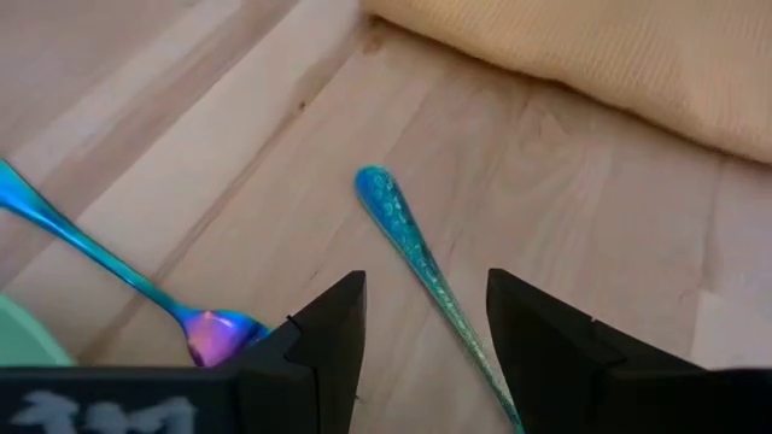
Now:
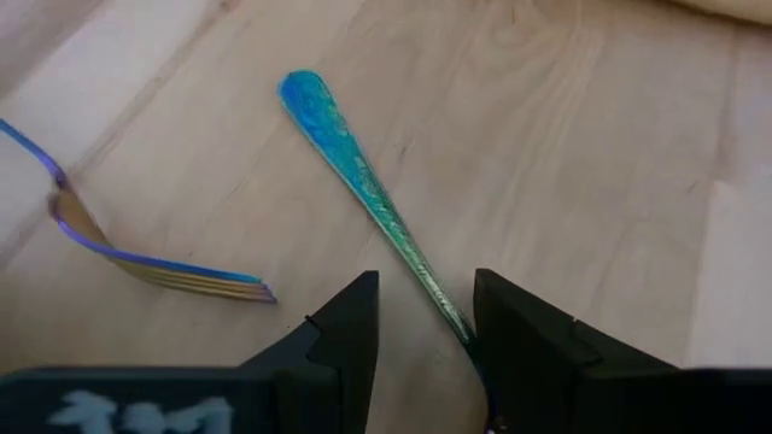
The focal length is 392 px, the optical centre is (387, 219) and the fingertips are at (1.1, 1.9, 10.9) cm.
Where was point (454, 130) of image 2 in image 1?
[493, 230]
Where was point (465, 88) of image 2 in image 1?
[501, 193]
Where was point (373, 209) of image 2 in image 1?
[435, 291]
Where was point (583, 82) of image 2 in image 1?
[596, 194]
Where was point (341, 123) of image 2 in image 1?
[406, 213]
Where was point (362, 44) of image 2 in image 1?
[418, 146]
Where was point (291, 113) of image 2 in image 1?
[364, 203]
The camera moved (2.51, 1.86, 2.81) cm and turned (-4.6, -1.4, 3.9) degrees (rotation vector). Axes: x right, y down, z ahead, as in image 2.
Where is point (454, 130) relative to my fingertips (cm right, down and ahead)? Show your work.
Match in image 1: (493, 230)
Lens distortion: small
With the camera's turn undone = (493, 230) rotated by (4.6, 1.4, -3.9) degrees = (503, 191)
Parallax in y = 191 − 130 = 61 px
Pixels from centre = 191 − 219 = -28 px
Depth = (focal length × move down − pixels from centre × move ahead) ÷ parallax = (392 × 1.86 − (-28) × 2.81) ÷ 61 = (729.12 − (-78.68)) ÷ 61 = 807.8 ÷ 61 = 13.2 cm
Right of the camera = (x − centre x) × depth ÷ focal length = (454 − 387) × 13.2 ÷ 392 = 2.3 cm
Down from the camera = (y − centre y) × depth ÷ focal length = (130 − 219) × 13.2 ÷ 392 = -3.0 cm
From the fingertips = (right, down, depth) − fingertips = (2.3, -3.0, 13.2) − (1.1, 1.9, 10.9) = (1.2, -4.9, 2.3) cm
Between the fingers? no
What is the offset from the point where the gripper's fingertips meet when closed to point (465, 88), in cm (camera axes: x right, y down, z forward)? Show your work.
Match in image 1: (501, 193)
Lens distortion: small
With the camera's turn undone = (501, 193) rotated by (4.6, 1.4, -3.9) degrees = (509, 153)
Parallax in y = 153 − 88 = 65 px
Pixels from centre = 153 − 219 = -66 px
Depth = (focal length × move down − pixels from centre × move ahead) ÷ parallax = (392 × 1.86 − (-66) × 2.81) ÷ 65 = (729.12 − (-185.46)) ÷ 65 = 914.58 ÷ 65 = 14.1 cm
Right of the camera = (x − centre x) × depth ÷ focal length = (465 − 387) × 14.1 ÷ 392 = 2.8 cm
Down from the camera = (y − centre y) × depth ÷ focal length = (88 − 219) × 14.1 ÷ 392 = -4.7 cm
From the fingertips = (right, down, depth) − fingertips = (2.8, -4.7, 14.1) − (1.1, 1.9, 10.9) = (1.7, -6.6, 3.2) cm
Between the fingers? no
